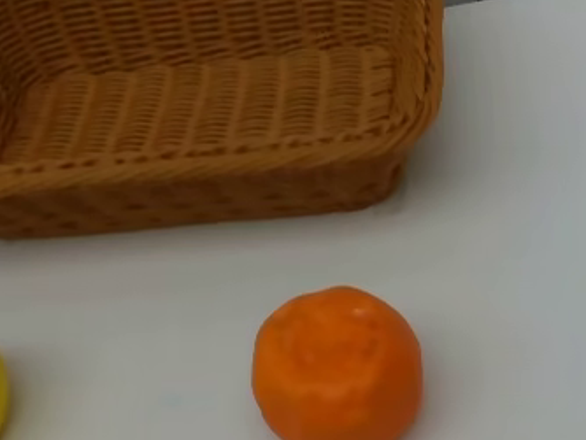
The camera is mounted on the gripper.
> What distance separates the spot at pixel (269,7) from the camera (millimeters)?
650 mm
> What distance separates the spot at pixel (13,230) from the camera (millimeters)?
573 mm
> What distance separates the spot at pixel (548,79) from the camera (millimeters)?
586 mm
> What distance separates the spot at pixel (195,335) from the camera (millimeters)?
509 mm
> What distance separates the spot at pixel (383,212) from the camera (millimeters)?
540 mm
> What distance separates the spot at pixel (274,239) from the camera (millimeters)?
543 mm
